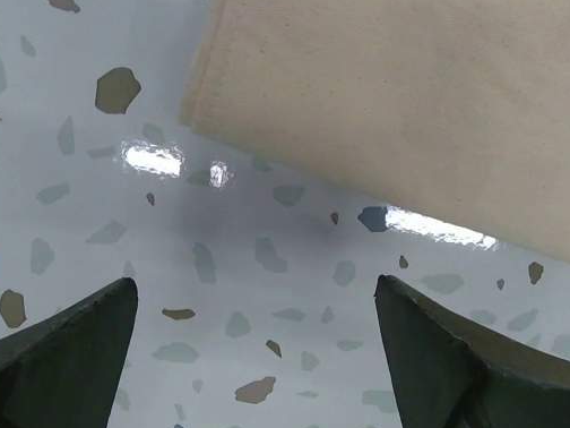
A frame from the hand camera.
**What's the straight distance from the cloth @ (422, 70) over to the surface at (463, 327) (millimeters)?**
Looks like 92 millimeters.

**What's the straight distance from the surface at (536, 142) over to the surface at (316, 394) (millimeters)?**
Looks like 143 millimeters.

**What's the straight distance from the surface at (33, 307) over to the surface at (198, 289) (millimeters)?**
Looks like 76 millimeters.

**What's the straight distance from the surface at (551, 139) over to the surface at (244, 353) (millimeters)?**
Looks like 152 millimeters.

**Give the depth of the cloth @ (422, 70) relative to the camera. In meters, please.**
The cloth @ (422, 70) sits about 0.151 meters away.

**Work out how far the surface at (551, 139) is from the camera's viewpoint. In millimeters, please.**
The surface at (551, 139) sits about 158 millimeters away.

